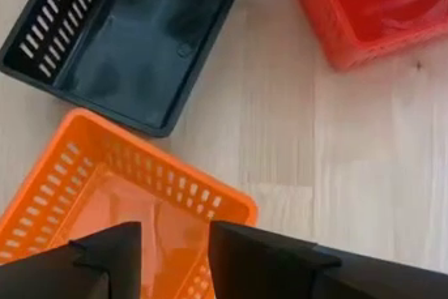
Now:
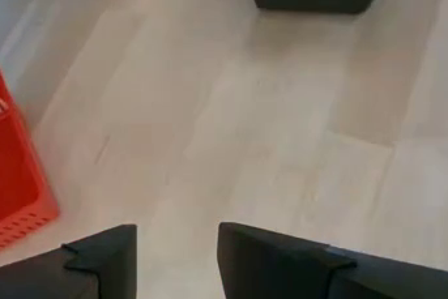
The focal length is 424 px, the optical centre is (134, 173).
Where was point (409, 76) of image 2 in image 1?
[306, 92]
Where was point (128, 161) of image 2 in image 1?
hidden
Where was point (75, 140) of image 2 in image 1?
out of view
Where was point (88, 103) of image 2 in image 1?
out of view
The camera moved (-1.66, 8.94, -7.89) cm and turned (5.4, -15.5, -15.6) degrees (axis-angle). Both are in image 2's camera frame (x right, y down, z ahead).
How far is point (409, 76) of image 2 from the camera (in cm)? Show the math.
Match in image 1: (306, 92)
Lens distortion: small
Corrected for the turn = (306, 92) rotated by (-5.4, 15.5, 15.6) degrees = (470, 196)
Disparity in y = 196 - 76 = 120 px
Pixels from centre = 196 - 173 = 23 px
Depth = (focal length * move down - pixels from centre * move ahead) / disparity = (424 * 8.94 - 23 * (-7.89)) / 120 = (3790.56 - (-181.47)) / 120 = 3972.03 / 120 = 33.1 cm
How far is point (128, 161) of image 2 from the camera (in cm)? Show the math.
Match in image 1: hidden, so can't triangulate
Depth ~ 35.5 cm
